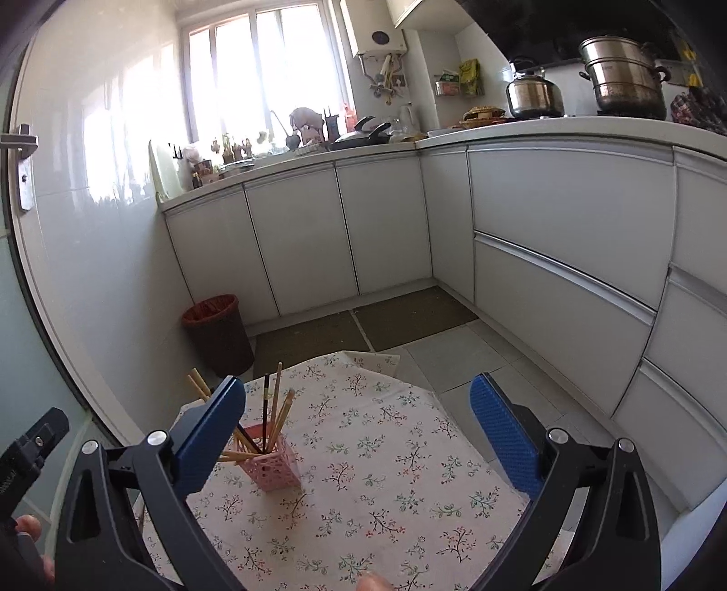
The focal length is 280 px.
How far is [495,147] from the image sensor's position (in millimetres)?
691

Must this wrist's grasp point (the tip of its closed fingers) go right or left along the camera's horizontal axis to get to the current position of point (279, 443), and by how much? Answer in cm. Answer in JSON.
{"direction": "left", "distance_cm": 11.7}

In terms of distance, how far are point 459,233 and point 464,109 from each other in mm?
913

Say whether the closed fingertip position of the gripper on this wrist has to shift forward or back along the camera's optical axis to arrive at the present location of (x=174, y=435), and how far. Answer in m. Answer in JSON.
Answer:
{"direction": "back", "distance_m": 0.063}

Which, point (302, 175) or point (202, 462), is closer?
point (202, 462)

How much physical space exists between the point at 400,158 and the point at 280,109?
37.88 inches

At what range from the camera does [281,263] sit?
1.234 meters

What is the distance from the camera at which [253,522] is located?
316mm

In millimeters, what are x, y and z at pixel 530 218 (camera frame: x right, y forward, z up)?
(484, 661, 233)

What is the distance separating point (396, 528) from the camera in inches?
11.52

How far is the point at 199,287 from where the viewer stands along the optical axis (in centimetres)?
117.5

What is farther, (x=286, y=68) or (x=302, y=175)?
(x=286, y=68)

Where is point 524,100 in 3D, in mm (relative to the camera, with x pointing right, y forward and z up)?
(587, 668, 707)

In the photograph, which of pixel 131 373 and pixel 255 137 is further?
pixel 255 137

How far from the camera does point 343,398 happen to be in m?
0.561

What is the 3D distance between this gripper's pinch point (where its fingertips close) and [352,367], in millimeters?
502

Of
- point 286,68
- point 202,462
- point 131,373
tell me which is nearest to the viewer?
point 202,462

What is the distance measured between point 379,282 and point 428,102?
114.0cm

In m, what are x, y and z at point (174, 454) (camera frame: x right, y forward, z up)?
(-0.054, 0.060, -0.045)

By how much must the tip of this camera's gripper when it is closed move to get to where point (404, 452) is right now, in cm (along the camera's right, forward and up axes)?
(7.6, 28.6, -21.6)

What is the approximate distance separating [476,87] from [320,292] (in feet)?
4.825

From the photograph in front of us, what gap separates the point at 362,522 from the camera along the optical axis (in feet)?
1.018

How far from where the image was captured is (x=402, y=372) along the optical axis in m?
0.975

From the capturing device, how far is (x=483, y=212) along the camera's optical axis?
87.4cm

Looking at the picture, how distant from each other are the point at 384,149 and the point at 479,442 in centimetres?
118.3

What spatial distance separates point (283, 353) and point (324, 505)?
2.986 feet

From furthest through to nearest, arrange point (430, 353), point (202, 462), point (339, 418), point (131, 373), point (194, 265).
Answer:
point (194, 265), point (430, 353), point (131, 373), point (339, 418), point (202, 462)
